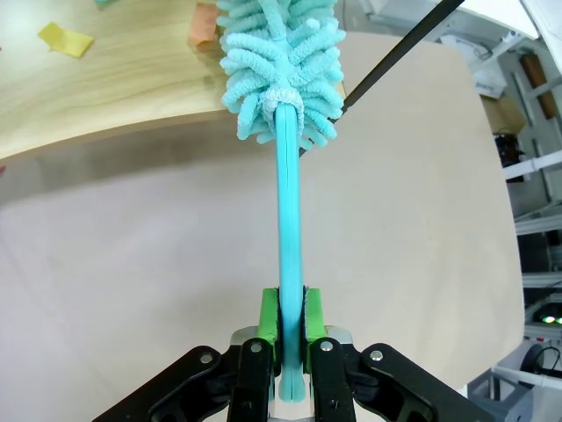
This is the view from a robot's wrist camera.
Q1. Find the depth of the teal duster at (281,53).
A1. Around 5.5 inches

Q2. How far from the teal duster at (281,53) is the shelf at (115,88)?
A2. Around 4.9 inches

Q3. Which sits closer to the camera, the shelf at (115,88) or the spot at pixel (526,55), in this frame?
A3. The shelf at (115,88)

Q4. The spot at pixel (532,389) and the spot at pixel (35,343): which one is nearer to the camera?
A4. The spot at pixel (35,343)

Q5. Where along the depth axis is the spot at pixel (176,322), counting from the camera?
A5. Around 12.9 inches

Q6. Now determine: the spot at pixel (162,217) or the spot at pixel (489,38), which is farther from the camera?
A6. The spot at pixel (489,38)

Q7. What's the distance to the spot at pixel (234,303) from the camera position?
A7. Around 13.7 inches

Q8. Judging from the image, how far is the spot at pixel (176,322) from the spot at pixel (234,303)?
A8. Around 2.7 inches

